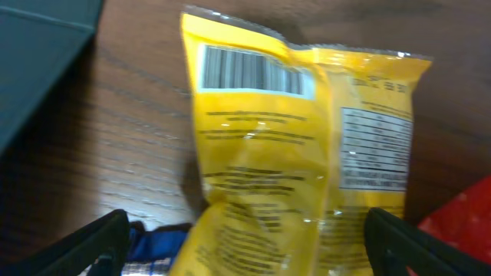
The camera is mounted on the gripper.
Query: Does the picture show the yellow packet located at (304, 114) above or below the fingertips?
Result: Above.
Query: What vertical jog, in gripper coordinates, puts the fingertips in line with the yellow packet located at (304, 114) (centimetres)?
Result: Up by 4.1 cm.
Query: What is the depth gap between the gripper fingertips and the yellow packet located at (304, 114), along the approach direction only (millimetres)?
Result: 13 mm.
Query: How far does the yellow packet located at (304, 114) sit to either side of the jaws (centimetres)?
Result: Right by 2.2 cm.
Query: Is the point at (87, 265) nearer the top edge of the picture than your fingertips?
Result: No.
